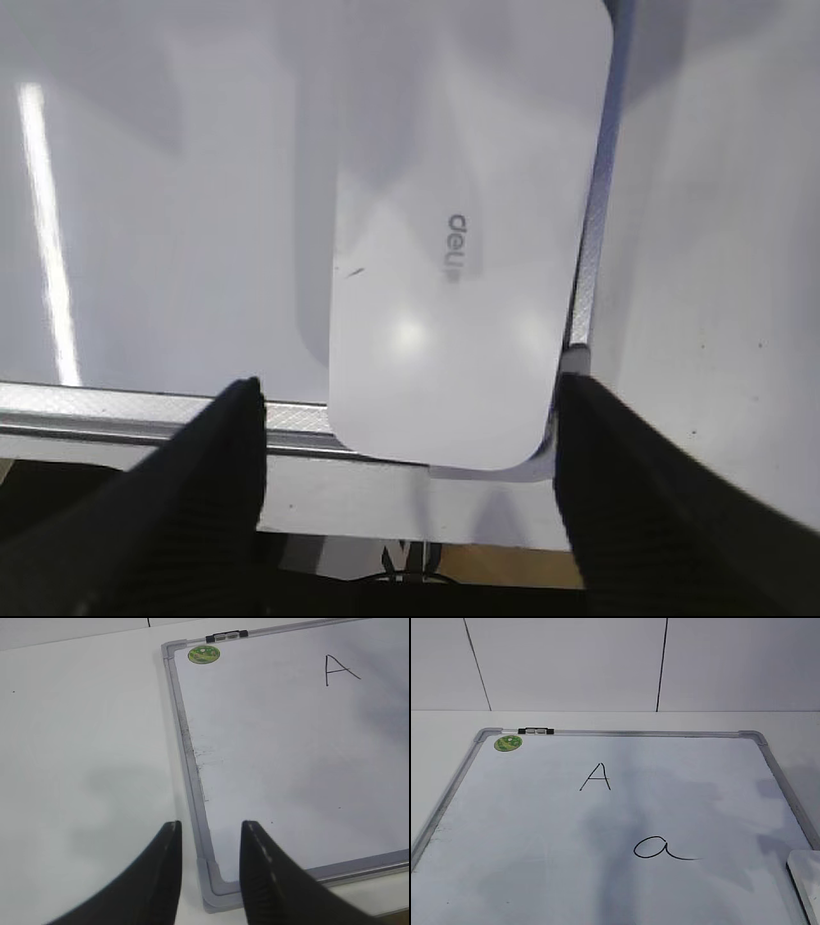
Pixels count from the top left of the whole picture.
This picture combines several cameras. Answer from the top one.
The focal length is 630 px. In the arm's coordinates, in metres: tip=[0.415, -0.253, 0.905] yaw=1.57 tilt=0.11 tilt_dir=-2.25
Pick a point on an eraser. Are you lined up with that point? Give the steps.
Eraser: pixel (461, 246)
Going straight down, the gripper lands at: (418, 322)
Error right in the picture ≈ 0.011 m
Error up in the picture ≈ 0.022 m
Picture right, in the arm's axes = (cos(yaw), sin(yaw)) = (cos(1.57), sin(1.57)) = (0.001, 1.000)
Picture up, in the arm's axes = (-sin(yaw), cos(yaw)) = (-1.000, 0.001)
Move = error right × picture right + error up × picture up = 0.011 × (0.001, 1.000) + 0.022 × (-1.000, 0.001) = (-0.022, 0.011) m
New position = tip + move = (0.415, -0.253) + (-0.022, 0.011) = (0.393, -0.242) m
Distance to move = √((-0.022)² + 0.011²) = 0.025 m
Lined up (within 0.02 m)? 0.025 ≥ 0.02, so no
